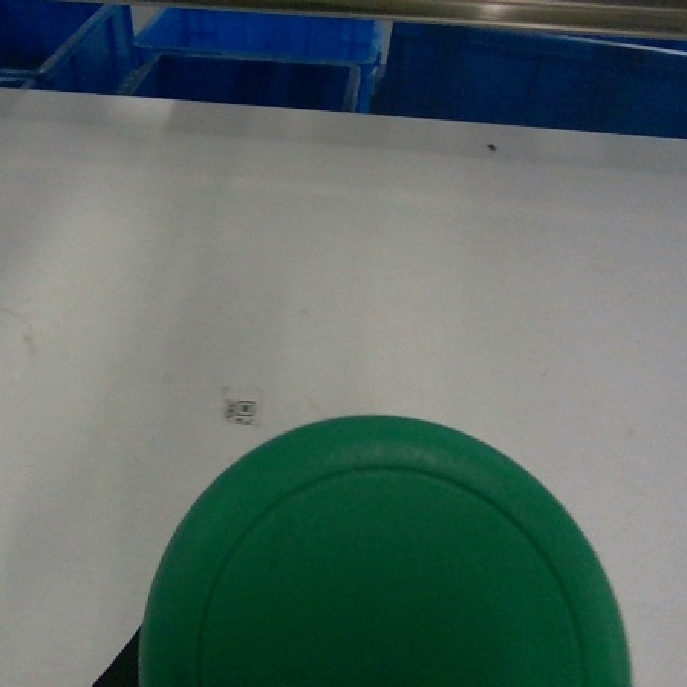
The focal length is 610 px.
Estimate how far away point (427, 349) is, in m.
0.296
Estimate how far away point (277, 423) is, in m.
0.273
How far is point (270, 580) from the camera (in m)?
0.067
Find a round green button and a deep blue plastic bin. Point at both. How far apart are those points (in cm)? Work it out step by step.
Round green button: pixel (375, 574), depth ≈ 6.6 cm
Deep blue plastic bin: pixel (573, 83), depth ≈ 60.5 cm
Offset across the image ≈ 42.6 cm
Depth offset = 60.5 − 6.6 = 53.9 cm
Distance = √(offset across the image² + depth offset²) = √(42.6² + 53.9²) = 68.7 cm
